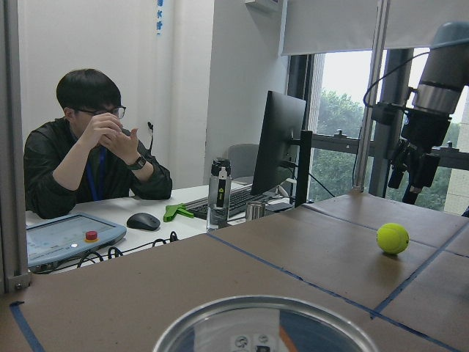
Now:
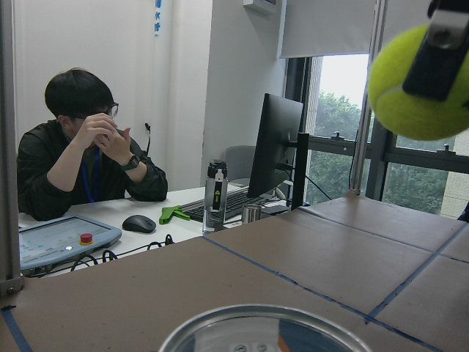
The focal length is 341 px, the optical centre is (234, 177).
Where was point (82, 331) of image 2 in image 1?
[90, 326]
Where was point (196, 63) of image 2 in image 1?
[199, 61]
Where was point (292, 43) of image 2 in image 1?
[294, 41]
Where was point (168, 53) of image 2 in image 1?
[170, 52]
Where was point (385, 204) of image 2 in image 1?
[388, 201]
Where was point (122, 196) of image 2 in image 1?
[127, 195]
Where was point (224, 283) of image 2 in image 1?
[229, 279]
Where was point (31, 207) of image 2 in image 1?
[37, 205]
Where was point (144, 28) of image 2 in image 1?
[146, 27]
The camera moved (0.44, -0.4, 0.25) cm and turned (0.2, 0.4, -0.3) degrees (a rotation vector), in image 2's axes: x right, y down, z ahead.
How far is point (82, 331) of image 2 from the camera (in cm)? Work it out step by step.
Same point in image 1: (90, 326)
Lens distortion: small
With the camera's turn undone = (90, 326) rotated by (-0.2, -0.4, 0.3) degrees = (86, 327)
Disparity in x = 86 - 82 = 4 px, too small to triangulate
Depth ≈ 43.3 cm
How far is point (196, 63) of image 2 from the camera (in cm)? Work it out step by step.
Same point in image 1: (199, 61)
Lens distortion: small
With the camera's turn undone = (199, 61) rotated by (-0.2, -0.4, 0.3) degrees = (197, 62)
Disparity in x = 197 - 196 = 1 px, too small to triangulate
Depth ≈ 239.9 cm
